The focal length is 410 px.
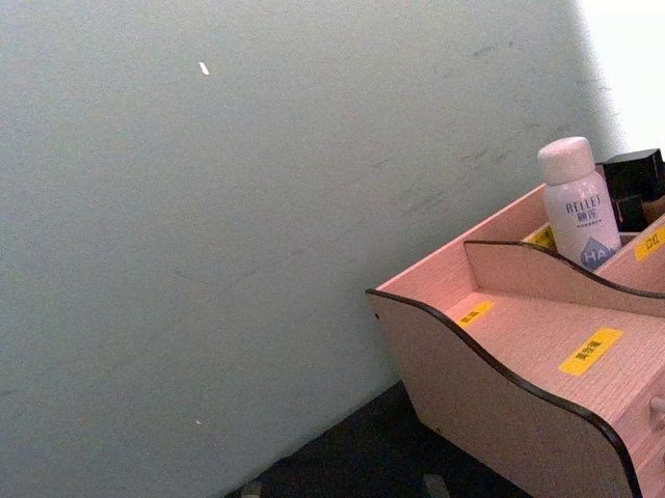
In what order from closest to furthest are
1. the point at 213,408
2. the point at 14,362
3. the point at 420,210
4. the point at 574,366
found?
1. the point at 574,366
2. the point at 14,362
3. the point at 213,408
4. the point at 420,210

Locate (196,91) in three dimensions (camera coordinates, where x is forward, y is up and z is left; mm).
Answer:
(405, 150, 136)

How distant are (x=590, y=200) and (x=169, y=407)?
0.472 m

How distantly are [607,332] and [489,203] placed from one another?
0.247m

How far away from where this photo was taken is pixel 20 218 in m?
0.366

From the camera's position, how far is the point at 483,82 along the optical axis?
20.64 inches

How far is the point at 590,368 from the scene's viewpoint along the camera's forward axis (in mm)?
320

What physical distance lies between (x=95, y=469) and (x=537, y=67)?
28.30 inches

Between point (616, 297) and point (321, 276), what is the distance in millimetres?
288

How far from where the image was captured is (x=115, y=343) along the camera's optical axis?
0.408m

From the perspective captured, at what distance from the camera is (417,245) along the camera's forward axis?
0.518m

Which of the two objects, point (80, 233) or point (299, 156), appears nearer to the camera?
point (80, 233)

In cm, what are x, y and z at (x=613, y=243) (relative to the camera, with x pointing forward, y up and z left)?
(38.7, -0.1, -26.7)

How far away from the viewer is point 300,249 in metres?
0.464

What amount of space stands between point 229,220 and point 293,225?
7.0 centimetres

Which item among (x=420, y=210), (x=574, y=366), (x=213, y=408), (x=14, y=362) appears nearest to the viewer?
(x=574, y=366)

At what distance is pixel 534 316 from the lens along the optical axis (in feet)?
1.299

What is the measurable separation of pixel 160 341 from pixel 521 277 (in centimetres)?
37.8

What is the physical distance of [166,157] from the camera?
15.84 inches

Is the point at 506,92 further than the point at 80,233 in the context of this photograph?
Yes

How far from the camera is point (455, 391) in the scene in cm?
35.2

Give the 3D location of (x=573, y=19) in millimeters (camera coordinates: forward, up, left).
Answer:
(567, 313, -334)

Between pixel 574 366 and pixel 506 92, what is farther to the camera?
pixel 506 92
